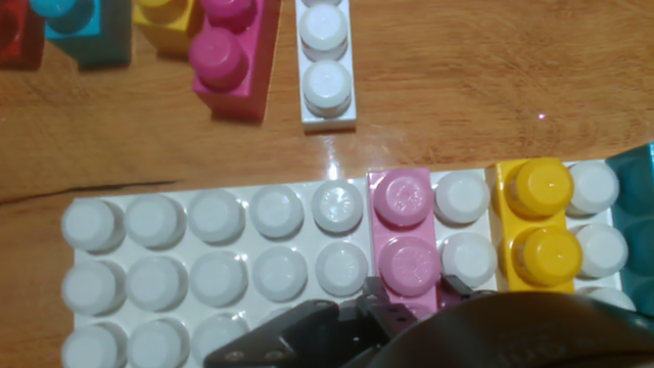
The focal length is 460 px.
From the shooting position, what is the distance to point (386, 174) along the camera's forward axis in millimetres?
227

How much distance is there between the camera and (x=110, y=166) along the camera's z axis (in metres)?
0.279

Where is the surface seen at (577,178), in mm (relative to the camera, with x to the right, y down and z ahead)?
(121, -4, 229)

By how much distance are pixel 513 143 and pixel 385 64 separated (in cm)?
8.9

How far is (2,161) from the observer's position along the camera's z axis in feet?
0.924

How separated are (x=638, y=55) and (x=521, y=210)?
0.141m

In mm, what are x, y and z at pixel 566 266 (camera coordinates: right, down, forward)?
(104, 36, 208)

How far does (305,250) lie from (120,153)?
0.132 m

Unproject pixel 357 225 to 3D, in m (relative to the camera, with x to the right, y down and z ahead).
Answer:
(0.012, 0.021, 0.243)

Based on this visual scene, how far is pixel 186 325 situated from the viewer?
236mm

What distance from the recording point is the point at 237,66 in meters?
0.231

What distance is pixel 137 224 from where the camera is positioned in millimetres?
232

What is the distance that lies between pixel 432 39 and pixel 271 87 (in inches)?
4.05

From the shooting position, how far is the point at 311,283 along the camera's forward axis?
238 mm

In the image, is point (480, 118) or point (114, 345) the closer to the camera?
point (114, 345)

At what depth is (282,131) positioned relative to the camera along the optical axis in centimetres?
27.8

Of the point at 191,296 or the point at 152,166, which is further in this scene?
the point at 152,166

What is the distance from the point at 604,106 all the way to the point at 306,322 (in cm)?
23.6

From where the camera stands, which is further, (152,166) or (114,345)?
(152,166)

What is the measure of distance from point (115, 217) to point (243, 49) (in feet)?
0.356

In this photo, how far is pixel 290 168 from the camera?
0.275 metres
